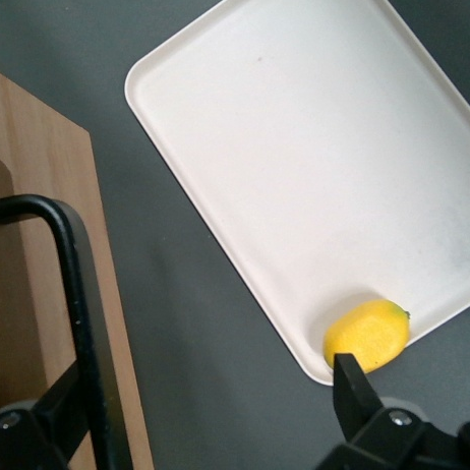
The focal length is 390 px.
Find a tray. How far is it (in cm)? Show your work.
Location: (348, 180)
Edge pixels: (217, 238), (451, 84)
Apparent size = sqrt((451 - 217)^2 + (238 - 84)^2) = 280 px
True size ≈ 27.0 cm
Depth = focal length * true size / apparent size = 390 * 27.0 / 280 = 37.6 cm
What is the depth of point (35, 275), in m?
0.172
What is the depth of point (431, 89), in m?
0.380
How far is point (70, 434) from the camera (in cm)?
11.4
